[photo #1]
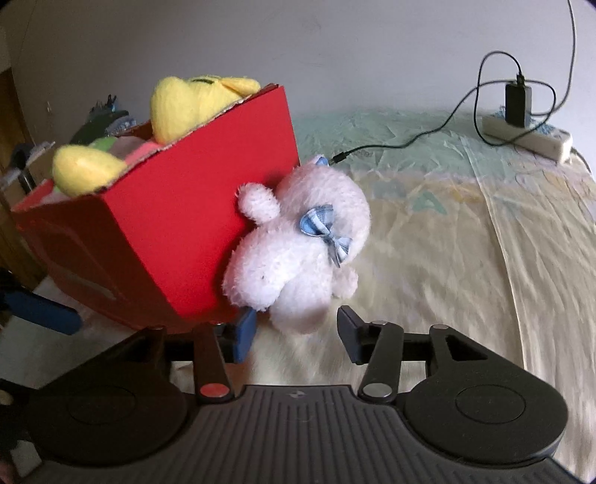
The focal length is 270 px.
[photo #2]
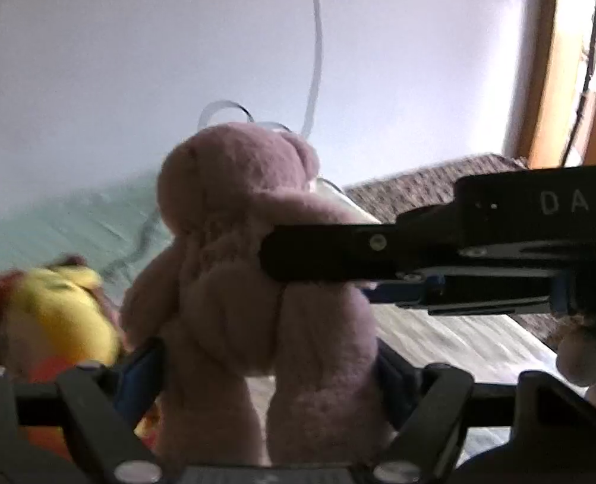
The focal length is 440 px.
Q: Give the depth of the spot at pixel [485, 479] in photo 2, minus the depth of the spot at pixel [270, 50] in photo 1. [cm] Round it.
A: -43
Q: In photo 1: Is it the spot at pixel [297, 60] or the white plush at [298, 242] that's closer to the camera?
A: white plush at [298, 242]
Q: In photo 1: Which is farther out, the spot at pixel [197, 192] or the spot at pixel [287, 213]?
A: spot at pixel [287, 213]
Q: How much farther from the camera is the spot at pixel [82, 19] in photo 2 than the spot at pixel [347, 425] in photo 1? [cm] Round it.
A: 50
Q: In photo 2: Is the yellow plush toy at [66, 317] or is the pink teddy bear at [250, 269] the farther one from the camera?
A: yellow plush toy
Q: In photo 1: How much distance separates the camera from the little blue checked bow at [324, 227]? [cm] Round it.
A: 15
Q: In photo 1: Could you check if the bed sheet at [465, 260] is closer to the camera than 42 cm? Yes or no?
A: Yes
